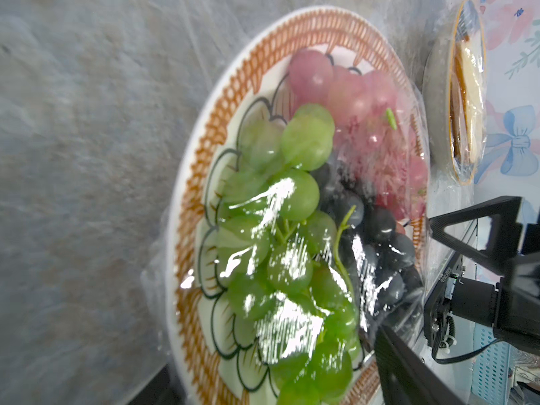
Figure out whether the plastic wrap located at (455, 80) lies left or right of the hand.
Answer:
right
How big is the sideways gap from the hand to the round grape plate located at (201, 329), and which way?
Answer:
0.027 m left
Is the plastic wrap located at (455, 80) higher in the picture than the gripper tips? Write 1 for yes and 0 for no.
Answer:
1
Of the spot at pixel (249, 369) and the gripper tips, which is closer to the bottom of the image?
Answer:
the spot at pixel (249, 369)
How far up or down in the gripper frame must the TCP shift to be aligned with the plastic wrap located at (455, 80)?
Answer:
0.090 m up
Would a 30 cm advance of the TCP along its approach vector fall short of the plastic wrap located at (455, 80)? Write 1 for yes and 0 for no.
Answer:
0
